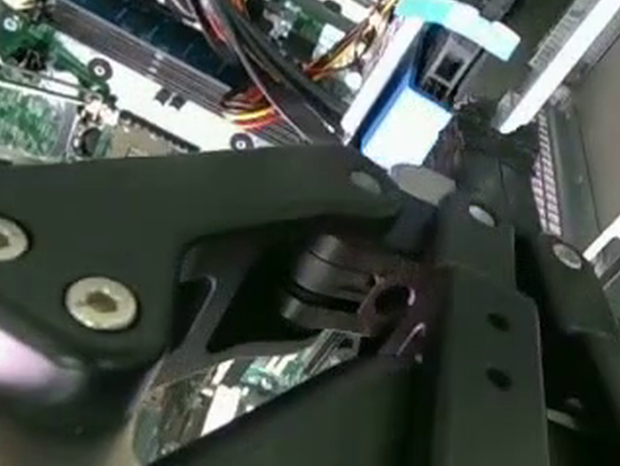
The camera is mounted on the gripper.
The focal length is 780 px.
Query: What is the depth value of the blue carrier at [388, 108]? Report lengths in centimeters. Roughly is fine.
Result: About 22 cm
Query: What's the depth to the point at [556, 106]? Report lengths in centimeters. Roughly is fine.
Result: About 36 cm
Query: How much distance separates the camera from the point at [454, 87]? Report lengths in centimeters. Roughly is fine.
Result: About 21 cm
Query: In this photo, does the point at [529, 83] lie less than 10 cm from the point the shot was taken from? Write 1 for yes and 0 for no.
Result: 0
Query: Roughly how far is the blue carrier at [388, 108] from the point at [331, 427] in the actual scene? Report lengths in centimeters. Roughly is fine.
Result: About 15 cm
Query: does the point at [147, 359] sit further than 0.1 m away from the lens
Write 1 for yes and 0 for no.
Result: 0
